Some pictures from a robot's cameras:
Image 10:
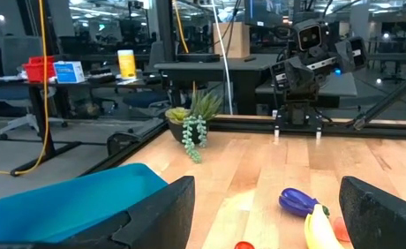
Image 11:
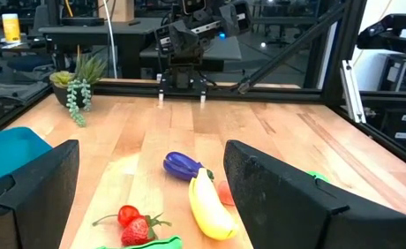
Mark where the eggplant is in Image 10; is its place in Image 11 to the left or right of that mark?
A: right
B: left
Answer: B
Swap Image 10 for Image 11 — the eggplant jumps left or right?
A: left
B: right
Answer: A
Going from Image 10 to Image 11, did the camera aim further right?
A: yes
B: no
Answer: A
